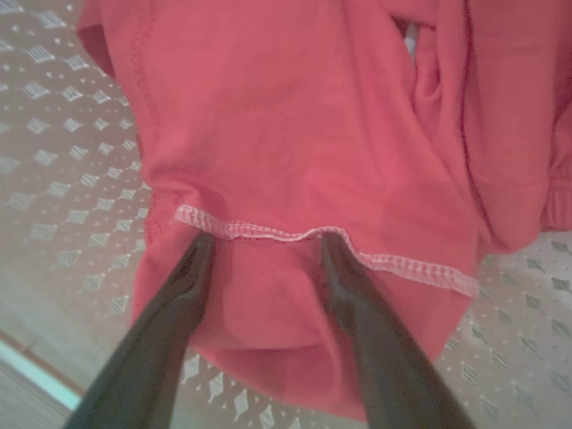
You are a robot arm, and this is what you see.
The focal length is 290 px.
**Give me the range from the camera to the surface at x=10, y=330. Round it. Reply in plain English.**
Looking through the camera, the surface at x=10, y=330 is about 30 centimeters away.

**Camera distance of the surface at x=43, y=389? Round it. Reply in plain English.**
The surface at x=43, y=389 appears at a camera distance of 32 centimeters.

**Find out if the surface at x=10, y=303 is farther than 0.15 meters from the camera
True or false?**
True

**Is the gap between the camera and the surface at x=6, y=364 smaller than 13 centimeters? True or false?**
False

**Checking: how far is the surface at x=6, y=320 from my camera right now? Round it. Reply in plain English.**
The surface at x=6, y=320 lies at roughly 29 centimeters from the camera.

